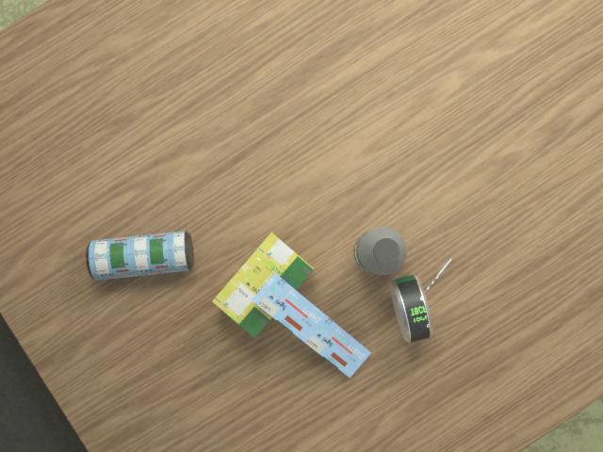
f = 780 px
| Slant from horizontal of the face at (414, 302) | 14° |
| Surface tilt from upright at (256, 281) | 90° |
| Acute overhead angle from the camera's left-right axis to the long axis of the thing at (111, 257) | 6° |
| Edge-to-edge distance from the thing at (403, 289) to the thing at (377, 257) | 11 millimeters |
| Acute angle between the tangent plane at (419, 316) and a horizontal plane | 12° |
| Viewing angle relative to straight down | 2° |
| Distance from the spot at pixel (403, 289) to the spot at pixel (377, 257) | 89 millimeters |
